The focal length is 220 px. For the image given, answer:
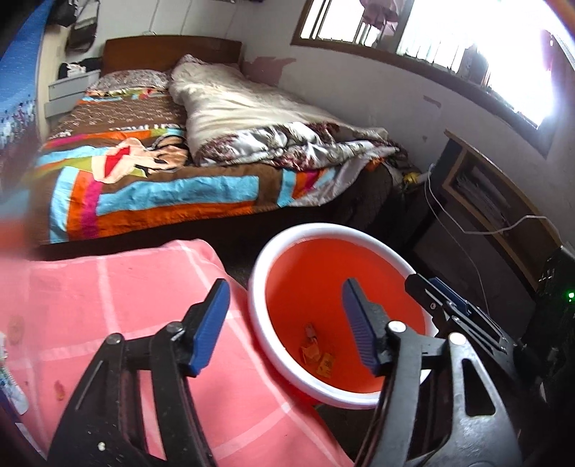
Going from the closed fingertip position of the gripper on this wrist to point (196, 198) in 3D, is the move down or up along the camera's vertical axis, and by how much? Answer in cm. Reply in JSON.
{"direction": "up", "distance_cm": 10.4}

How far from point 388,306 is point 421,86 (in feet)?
3.25

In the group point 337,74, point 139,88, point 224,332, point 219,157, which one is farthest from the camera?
point 139,88

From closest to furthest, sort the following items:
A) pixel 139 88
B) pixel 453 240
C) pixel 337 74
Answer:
pixel 453 240 → pixel 337 74 → pixel 139 88

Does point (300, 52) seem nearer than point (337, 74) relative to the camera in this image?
No

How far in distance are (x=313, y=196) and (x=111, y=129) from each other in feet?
2.70

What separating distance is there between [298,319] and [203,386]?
0.38m

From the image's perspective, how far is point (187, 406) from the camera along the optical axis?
0.141ft

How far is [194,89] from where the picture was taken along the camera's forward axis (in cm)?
93.1

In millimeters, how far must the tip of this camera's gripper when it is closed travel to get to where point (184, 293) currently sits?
108

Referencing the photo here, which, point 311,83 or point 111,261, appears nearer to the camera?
point 111,261

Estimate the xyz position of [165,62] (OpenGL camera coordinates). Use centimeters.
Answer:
(-109.6, 154.5, -138.4)

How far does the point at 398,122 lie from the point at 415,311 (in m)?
0.94

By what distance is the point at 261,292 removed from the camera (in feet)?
0.73

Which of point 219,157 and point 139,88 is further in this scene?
point 139,88

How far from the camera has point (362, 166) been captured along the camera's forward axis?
0.66 m

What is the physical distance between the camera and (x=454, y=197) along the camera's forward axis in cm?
46.8

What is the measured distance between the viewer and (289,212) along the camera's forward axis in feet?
2.13

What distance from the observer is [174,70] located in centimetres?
138.2

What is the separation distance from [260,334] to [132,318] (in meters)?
0.12

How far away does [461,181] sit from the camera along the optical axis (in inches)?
18.45

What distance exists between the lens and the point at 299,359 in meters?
0.43

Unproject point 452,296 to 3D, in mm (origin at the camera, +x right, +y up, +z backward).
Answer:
(158, -63, -154)

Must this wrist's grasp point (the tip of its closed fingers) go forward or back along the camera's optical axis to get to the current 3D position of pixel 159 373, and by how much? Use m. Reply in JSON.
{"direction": "back", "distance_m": 0.079}

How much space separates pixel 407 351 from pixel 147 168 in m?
0.60

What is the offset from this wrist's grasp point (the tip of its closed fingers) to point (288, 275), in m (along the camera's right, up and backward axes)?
(0.008, -0.041, -0.223)

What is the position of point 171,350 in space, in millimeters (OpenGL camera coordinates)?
(-40, -43, -63)
